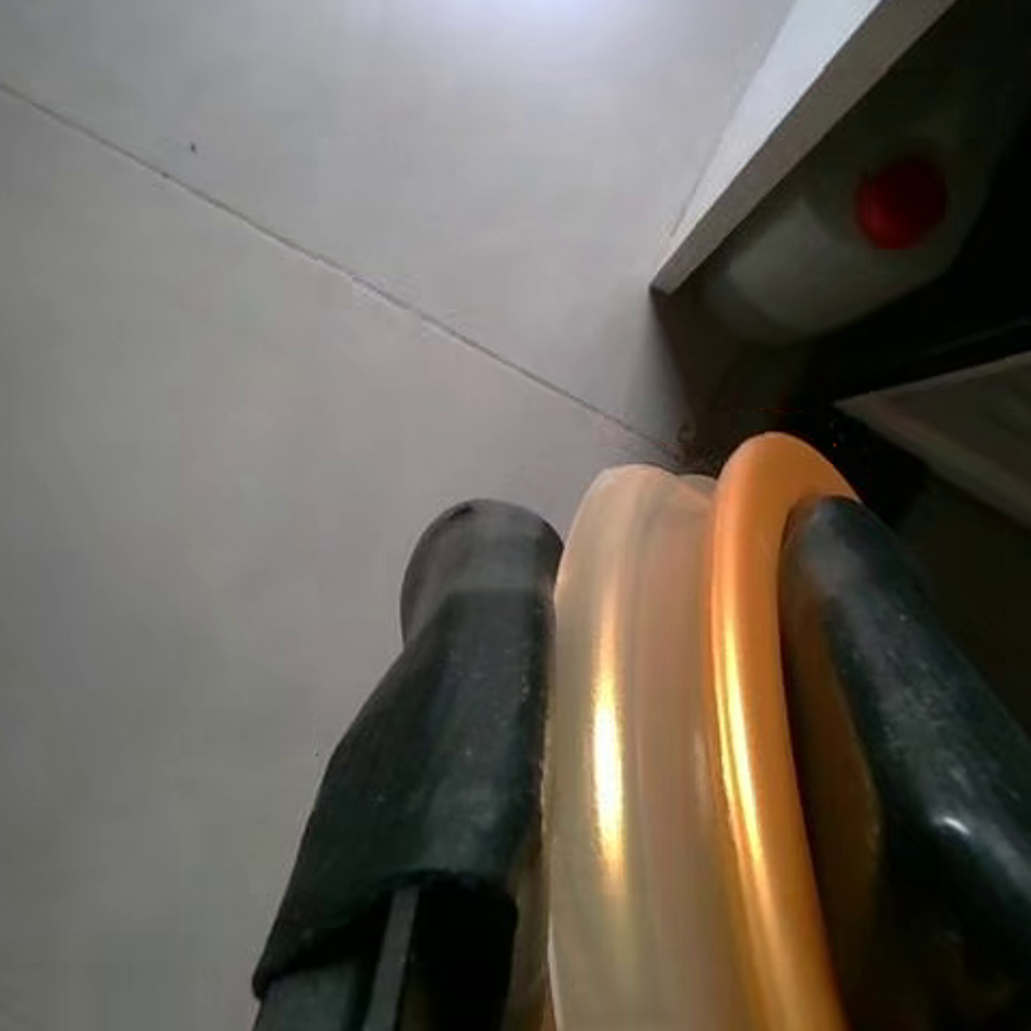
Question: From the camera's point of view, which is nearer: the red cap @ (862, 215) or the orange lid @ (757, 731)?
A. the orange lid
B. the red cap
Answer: A

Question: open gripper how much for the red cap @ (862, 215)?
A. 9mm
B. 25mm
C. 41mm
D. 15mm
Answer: C

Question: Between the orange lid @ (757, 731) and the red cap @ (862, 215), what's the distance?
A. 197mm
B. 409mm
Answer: B

